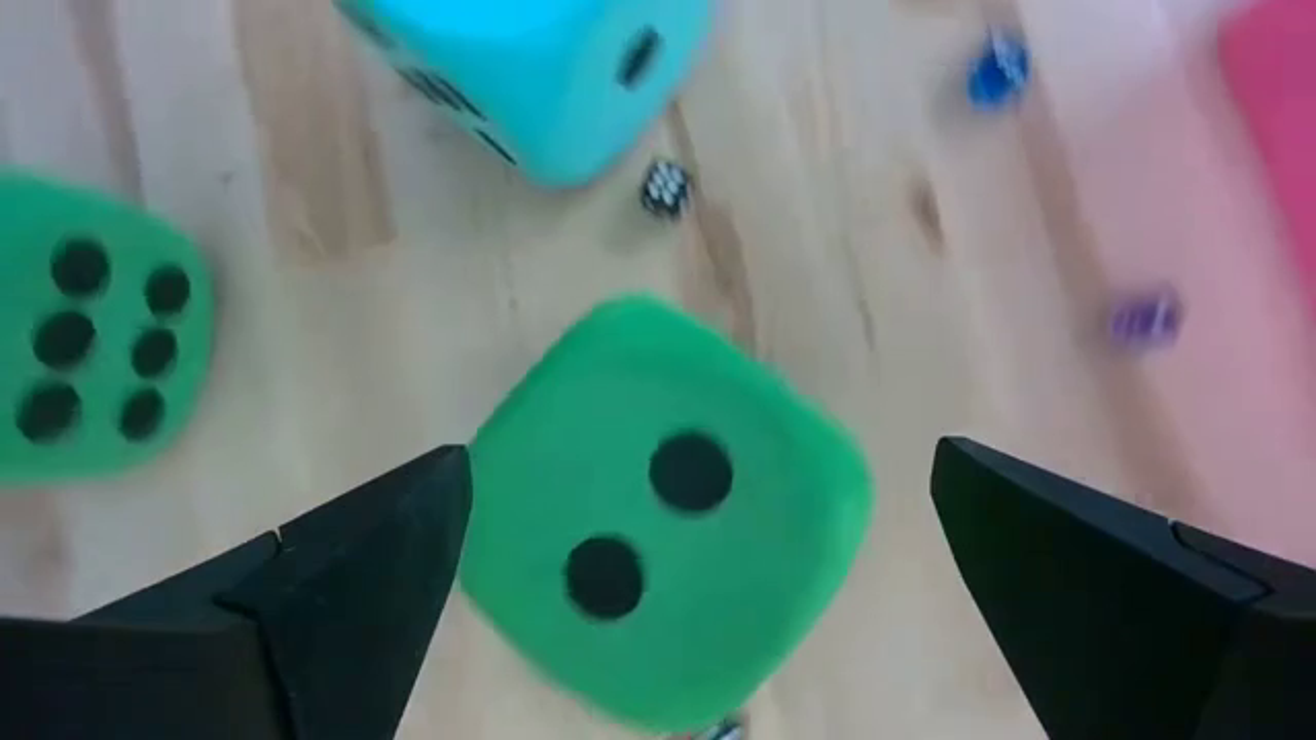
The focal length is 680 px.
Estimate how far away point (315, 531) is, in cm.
7.5
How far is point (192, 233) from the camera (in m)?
0.23
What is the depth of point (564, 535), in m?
0.14
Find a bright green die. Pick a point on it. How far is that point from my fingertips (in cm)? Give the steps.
Where the fingertips would meet: pixel (721, 482), depth ~ 10.9 cm
Bright green die: pixel (673, 496), depth ~ 13.5 cm
Forward = object depth - fingertip depth = 13.5 - 10.9 = 2.6 cm
Right of the fingertips ~ -0.7 cm
Down from the fingertips ~ 0.7 cm
Total distance = sqrt(forward**2 + right**2 + down**2) = sqrt(2.6**2 + (-0.7)**2 + 0.7**2) = 2.8 cm
